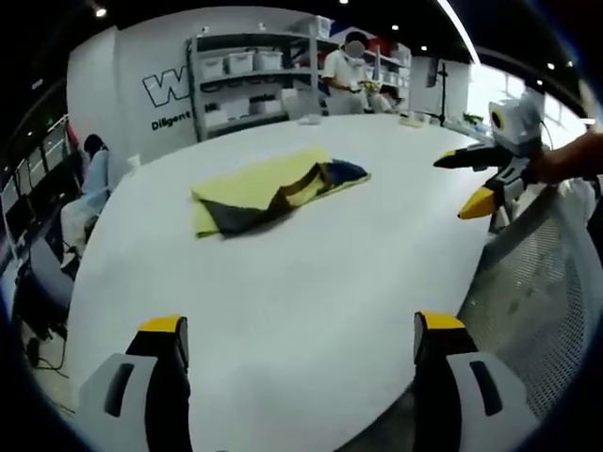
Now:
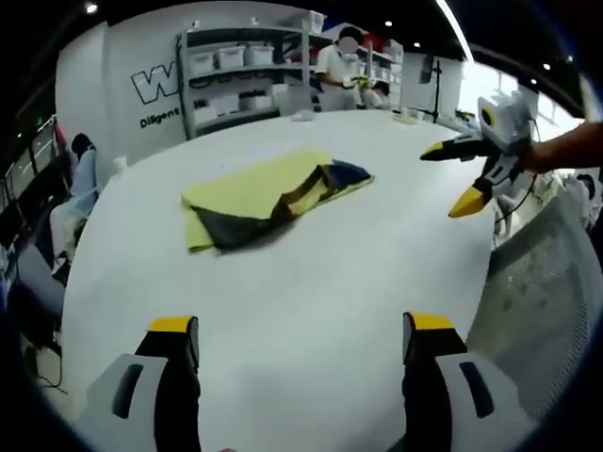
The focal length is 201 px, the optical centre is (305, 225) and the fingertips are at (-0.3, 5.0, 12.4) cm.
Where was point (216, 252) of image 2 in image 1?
[221, 237]
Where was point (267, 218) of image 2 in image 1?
[266, 208]
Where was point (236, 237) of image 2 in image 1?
[240, 224]
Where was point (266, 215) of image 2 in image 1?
[265, 205]
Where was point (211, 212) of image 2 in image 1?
[218, 204]
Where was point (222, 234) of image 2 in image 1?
[227, 222]
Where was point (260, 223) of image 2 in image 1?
[260, 212]
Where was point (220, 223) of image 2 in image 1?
[225, 213]
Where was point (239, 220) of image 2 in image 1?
[243, 211]
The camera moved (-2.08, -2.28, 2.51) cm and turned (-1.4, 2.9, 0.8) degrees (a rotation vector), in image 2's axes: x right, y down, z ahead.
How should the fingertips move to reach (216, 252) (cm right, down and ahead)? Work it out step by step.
Match in image 1: (221, 237)
Lens distortion: too large to triangulate
Depth: about 24.9 cm
Right of the camera: about -12.0 cm
Down from the camera: about 3.7 cm
Offset = (right, down, depth) - fingertips = (-12.0, 3.7, 24.9) - (-0.3, 5.0, 12.4) = (-11.7, -1.3, 12.5) cm
Between the fingers? no
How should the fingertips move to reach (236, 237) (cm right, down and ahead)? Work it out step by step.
Match in image 1: (240, 224)
Lens distortion: small
Without the rotation = (240, 224) rotated by (1.4, -2.9, -0.8) degrees = (228, 220)
Shift in y = 220 - 237 = -17 px
Pixels from centre = 220 - 225 = -5 px
Depth = (focal length * move down - pixels from centre * move ahead) / shift = (201 * (-2.28) - (-5) * 2.51) / (-17) = (-458.28 - (-12.55)) / (-17) = -445.73 / (-17) = 26.2 cm
Right of the camera: about -9.3 cm
Down from the camera: about 1.7 cm
Offset = (right, down, depth) - fingertips = (-9.3, 1.7, 26.2) - (-0.3, 5.0, 12.4) = (-9.0, -3.3, 13.8) cm
Between the fingers? no
